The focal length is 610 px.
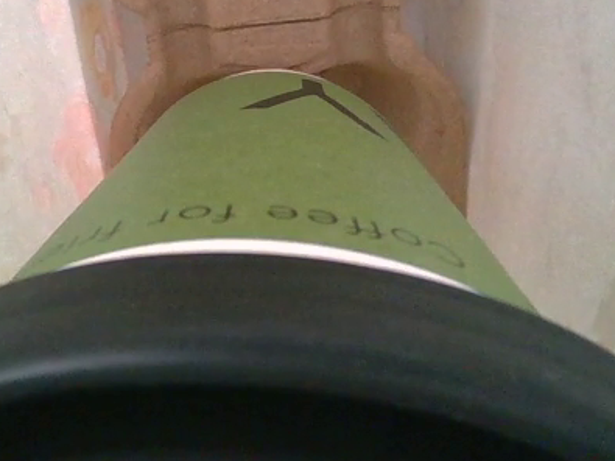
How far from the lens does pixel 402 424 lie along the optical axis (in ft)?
0.164

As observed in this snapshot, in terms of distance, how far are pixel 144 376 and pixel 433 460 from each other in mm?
24

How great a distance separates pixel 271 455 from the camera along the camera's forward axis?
0.154 feet

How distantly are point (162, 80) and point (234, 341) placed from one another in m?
0.147

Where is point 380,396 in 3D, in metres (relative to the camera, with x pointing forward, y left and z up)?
(0.047, -0.005, -0.012)

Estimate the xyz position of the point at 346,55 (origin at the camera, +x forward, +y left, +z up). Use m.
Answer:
(0.177, -0.011, 0.050)

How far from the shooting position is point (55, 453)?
4.7 centimetres

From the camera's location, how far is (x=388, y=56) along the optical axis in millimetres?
177

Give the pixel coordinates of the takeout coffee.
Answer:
[270,189]

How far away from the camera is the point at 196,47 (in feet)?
0.570

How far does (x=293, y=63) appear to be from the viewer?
177 mm

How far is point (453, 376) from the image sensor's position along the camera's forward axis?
4.8 centimetres

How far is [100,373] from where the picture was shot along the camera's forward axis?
0.044 metres
